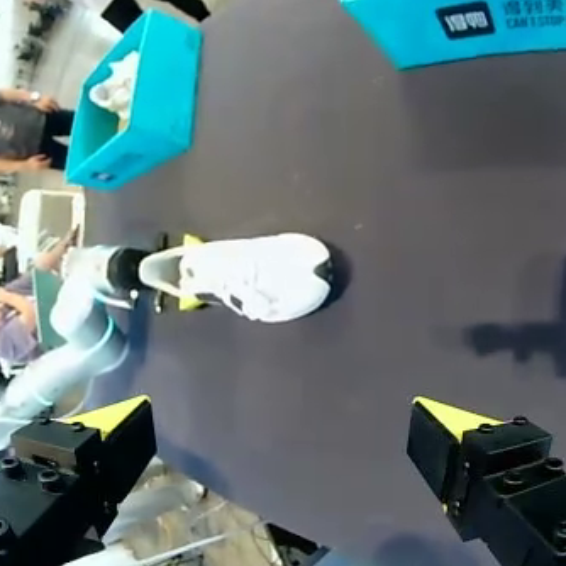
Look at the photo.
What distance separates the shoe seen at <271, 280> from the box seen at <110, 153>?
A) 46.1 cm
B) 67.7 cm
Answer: A) 46.1 cm
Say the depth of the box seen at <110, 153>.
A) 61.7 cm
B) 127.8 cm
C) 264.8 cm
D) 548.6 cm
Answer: A) 61.7 cm
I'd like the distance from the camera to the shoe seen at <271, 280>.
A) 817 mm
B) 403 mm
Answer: B) 403 mm
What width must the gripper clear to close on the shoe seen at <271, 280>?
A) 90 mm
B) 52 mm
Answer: A) 90 mm
